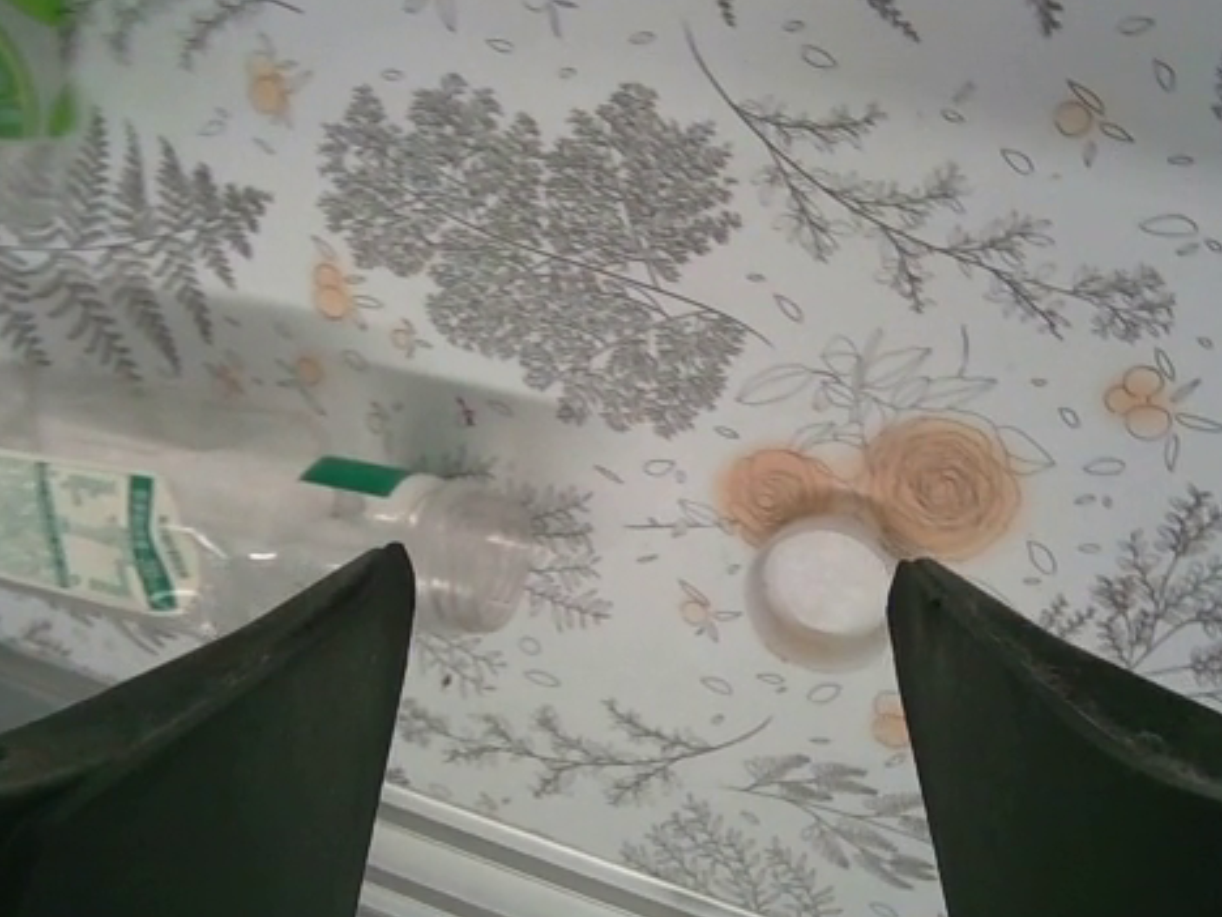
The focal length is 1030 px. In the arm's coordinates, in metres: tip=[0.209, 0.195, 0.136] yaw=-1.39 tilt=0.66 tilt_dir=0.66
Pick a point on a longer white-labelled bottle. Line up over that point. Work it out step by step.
Longer white-labelled bottle: at (58, 513)
Going straight down, the gripper lands at: (819, 388)
Offset right in the image ≈ -0.191 m
Offset up in the image ≈ -0.036 m
Image right, in the arm's axes = (cos(yaw), sin(yaw)) = (cos(-1.39), sin(-1.39)) = (0.180, -0.984)
Image up, in the arm's axes = (-sin(yaw), cos(yaw)) = (0.984, 0.180)
Move = offset right * image right + offset up * image up = -0.191 * (0.180, -0.984) + (-0.036) * (0.984, 0.180) = (-0.070, 0.181) m
Goal = tip + move = (0.209, 0.195) + (-0.070, 0.181) = (0.139, 0.376) m
Distance to move = sqrt((-0.070)^2 + 0.181^2) = 0.194 m
Lined up before the move (within 0.02 m)? 0.194 >= 0.02, so no
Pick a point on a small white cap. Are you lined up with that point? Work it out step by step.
Small white cap: at (826, 581)
Going straight down, the gripper lands at: (819, 388)
Offset right in the image ≈ 0.005 m
Offset up in the image ≈ -0.053 m
Image right, in the arm's axes = (cos(yaw), sin(yaw)) = (cos(-1.39), sin(-1.39)) = (0.180, -0.984)
Image up, in the arm's axes = (-sin(yaw), cos(yaw)) = (0.984, 0.180)
Move = offset right * image right + offset up * image up = 0.005 * (0.180, -0.984) + (-0.053) * (0.984, 0.180) = (-0.051, -0.014) m
Goal = tip + move = (0.209, 0.195) + (-0.051, -0.014) = (0.158, 0.181) m
Distance to move = sqrt((-0.051)^2 + (-0.014)^2) = 0.053 m
Lined up (within 0.02 m)? 0.053 >= 0.02, so no
